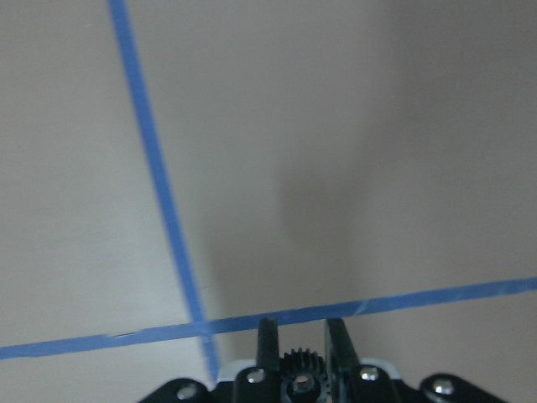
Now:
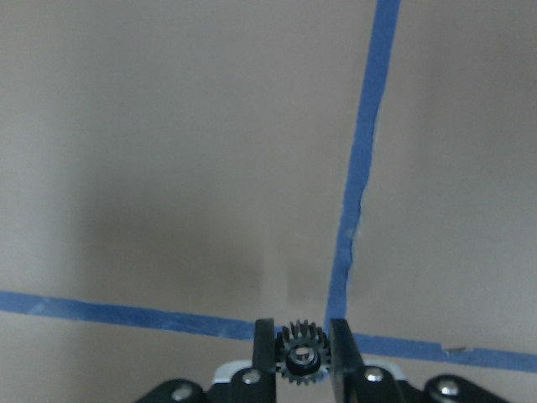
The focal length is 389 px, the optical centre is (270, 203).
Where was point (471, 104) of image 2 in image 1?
out of view
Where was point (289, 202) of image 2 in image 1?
out of view
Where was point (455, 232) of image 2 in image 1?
out of view
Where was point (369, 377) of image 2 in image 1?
on the gripper
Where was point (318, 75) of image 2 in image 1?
out of view
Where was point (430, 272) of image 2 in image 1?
out of view
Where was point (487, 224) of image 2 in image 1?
out of view
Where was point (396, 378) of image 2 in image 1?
on the gripper
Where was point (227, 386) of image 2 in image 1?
on the gripper
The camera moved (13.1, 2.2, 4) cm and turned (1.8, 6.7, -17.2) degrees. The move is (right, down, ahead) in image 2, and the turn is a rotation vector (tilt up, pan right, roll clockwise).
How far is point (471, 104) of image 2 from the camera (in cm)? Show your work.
In image 1: out of view, so can't triangulate
Depth ≈ 19.0 cm
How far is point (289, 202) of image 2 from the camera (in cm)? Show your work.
In image 1: out of view, so can't triangulate
Depth ≈ 19.5 cm
